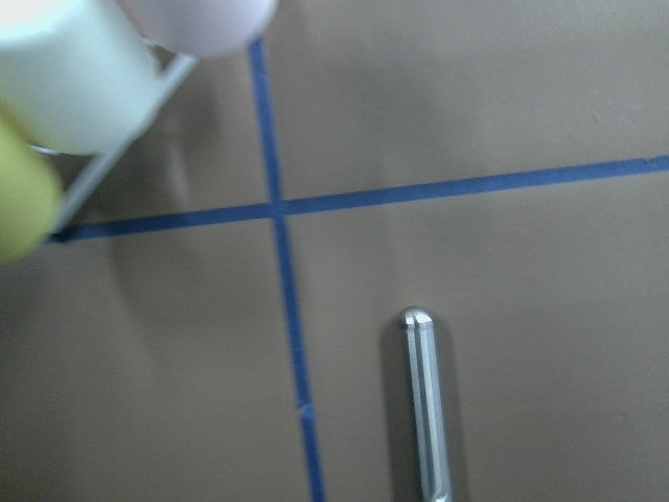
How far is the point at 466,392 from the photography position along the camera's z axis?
319mm

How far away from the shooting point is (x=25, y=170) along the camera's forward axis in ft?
0.712

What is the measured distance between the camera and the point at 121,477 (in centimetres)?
33.6

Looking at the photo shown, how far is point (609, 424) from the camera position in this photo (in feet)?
1.034

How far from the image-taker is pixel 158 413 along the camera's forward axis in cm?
33.1

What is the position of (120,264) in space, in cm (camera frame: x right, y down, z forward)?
(-14.3, 0.7, 32.5)

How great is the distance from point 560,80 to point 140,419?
353 mm

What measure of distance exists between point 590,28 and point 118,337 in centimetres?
36.2

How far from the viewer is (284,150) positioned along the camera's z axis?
0.315m

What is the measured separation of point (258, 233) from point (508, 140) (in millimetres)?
170

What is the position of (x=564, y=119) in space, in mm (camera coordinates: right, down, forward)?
(144, -84, 304)

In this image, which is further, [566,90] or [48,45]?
[566,90]

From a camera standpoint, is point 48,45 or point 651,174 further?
point 651,174

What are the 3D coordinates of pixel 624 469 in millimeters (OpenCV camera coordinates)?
(190, 141, 317)

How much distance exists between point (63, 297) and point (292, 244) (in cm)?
16.0

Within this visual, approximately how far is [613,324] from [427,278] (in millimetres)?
122

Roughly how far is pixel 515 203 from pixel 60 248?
0.302 m

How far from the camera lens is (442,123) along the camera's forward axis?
1.012ft

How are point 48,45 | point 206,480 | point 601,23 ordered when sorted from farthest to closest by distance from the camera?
point 206,480, point 601,23, point 48,45

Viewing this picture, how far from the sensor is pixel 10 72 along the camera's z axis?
0.177 meters

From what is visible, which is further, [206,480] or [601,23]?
[206,480]

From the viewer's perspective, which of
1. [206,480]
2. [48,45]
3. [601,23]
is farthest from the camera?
[206,480]

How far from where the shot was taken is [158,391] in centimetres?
33.0
